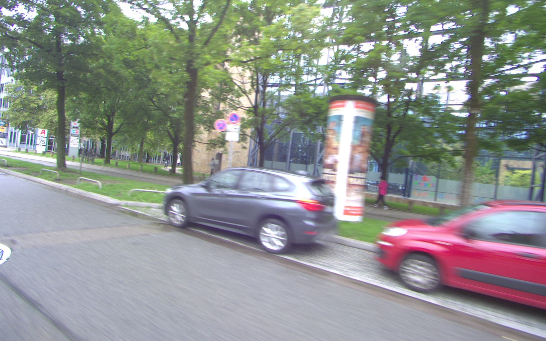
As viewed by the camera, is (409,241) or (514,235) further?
(514,235)

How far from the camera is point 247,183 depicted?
20.6 feet

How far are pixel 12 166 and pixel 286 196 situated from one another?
1748 cm

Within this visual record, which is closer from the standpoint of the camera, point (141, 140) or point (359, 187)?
point (359, 187)

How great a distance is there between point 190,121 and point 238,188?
6092 mm

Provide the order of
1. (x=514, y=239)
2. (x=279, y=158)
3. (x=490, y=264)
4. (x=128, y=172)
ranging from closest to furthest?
1. (x=490, y=264)
2. (x=514, y=239)
3. (x=128, y=172)
4. (x=279, y=158)

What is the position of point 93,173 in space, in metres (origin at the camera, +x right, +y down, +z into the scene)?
(-10.20, -0.23, 15.81)

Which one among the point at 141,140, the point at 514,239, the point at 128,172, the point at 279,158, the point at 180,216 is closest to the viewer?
the point at 514,239

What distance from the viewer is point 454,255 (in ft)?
13.3

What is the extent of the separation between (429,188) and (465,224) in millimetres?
21788

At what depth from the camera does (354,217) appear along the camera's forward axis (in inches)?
340

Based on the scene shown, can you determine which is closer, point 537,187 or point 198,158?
point 537,187

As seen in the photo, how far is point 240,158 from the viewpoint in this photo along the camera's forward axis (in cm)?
3164

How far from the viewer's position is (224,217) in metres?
6.02

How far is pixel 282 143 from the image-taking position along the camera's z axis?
29.6 m

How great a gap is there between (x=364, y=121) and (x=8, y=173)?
1578cm

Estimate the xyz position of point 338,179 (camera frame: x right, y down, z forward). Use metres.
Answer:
(1.97, 0.03, 8.62)

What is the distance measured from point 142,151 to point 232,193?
35627mm

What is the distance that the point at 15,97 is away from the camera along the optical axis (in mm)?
43160

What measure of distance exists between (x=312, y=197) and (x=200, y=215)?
271 centimetres

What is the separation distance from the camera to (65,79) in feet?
49.0

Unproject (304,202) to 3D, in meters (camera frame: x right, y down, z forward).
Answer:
(0.57, 0.44, 5.25)

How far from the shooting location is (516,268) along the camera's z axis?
374 cm
